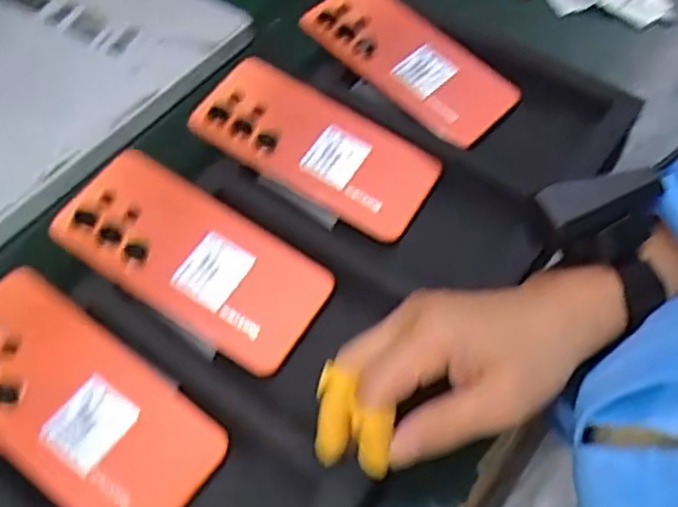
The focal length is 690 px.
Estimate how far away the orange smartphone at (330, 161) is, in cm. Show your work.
Edges: (214, 88), (420, 207)
Real span across the view ~ 17.0 cm
Apparent span = sqrt((420 - 214)**2 + (207 - 88)**2) = 238 px
Depth = focal length * real span / apparent span = 690 * 17.0 / 238 = 49.3 cm
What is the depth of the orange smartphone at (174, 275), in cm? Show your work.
Edges: (83, 187), (306, 331)
Real span across the view ~ 16.8 cm
Apparent span = sqrt((306 - 83)**2 + (331 - 187)**2) = 265 px
Depth = focal length * real span / apparent span = 690 * 16.8 / 265 = 43.7 cm
